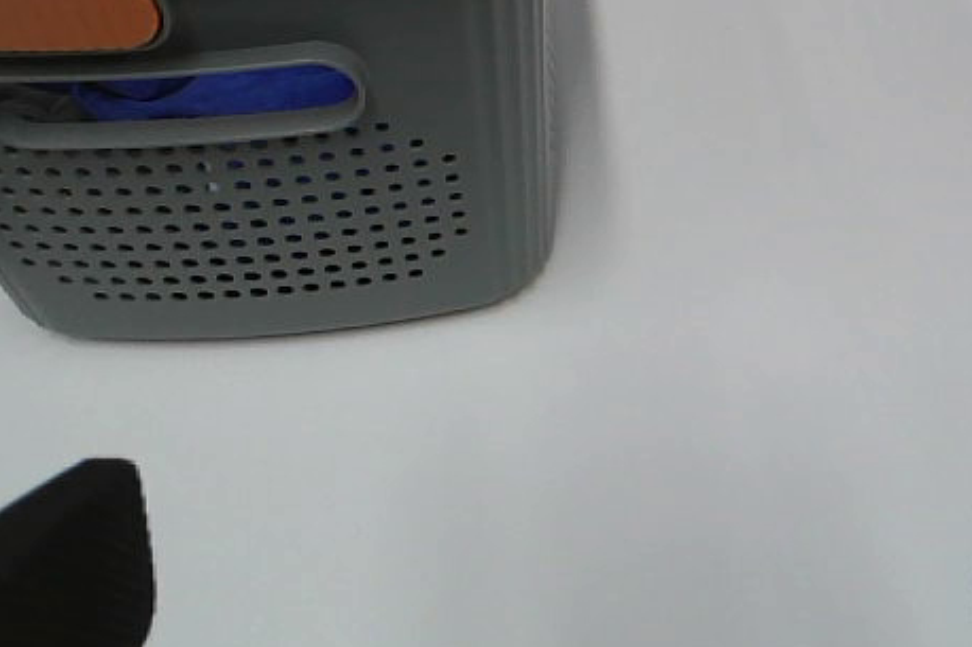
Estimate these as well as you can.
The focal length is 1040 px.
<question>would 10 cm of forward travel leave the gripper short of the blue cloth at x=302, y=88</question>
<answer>Yes</answer>
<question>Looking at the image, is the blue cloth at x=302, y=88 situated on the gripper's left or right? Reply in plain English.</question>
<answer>With the gripper as reference, the blue cloth at x=302, y=88 sits to the left.</answer>
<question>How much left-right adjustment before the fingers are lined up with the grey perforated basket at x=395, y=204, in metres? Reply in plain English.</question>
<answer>The lateral move that lines the hand up with the grey perforated basket at x=395, y=204 is 0.061 m to the left.</answer>
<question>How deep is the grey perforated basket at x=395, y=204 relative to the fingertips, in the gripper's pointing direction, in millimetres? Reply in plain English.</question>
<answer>Ignoring sideways offset, the grey perforated basket at x=395, y=204 is ahead of the fingertips along the tool axis by 271 mm.</answer>
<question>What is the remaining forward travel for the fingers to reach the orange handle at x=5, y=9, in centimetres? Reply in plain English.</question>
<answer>The along-axis distance from the fingertips to the orange handle at x=5, y=9 works out to 20.3 cm.</answer>
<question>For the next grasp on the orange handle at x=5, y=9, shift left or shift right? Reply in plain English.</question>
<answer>To center on the orange handle at x=5, y=9, the arm must translate left.</answer>
